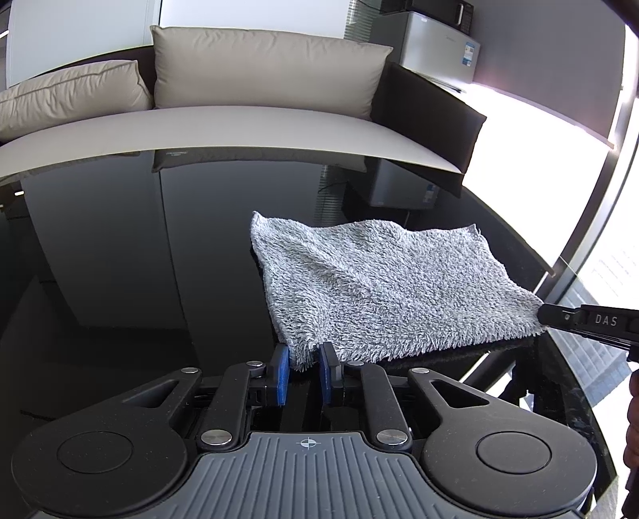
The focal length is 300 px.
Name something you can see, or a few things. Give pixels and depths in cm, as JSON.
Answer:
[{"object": "glossy black table", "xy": [120, 259], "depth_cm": 22.8}, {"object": "grey appliance", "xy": [439, 43], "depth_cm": 103.1}, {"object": "fluffy grey towel", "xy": [391, 287], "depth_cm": 20.7}]

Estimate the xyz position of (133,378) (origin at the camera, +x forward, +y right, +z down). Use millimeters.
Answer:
(153, -106, 60)

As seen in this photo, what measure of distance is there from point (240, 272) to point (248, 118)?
72.9cm

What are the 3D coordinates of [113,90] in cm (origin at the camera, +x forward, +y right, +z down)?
(74.4, -70.4, -68.4)

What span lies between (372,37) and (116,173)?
171.6 cm

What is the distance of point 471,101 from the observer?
4.097 ft

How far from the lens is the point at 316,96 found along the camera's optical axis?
1018mm

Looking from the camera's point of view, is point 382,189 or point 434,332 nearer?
point 434,332

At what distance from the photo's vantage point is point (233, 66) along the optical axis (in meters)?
0.88

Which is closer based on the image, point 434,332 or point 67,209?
point 434,332

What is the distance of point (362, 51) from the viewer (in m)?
0.94

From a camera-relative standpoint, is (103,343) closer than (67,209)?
Yes

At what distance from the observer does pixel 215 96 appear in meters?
0.95

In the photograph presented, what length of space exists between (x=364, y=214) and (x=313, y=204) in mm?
61

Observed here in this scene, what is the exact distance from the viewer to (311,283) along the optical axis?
204 millimetres

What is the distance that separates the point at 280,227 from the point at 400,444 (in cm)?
22.8

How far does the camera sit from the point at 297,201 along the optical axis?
0.34 metres

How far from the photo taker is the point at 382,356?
16.4 centimetres
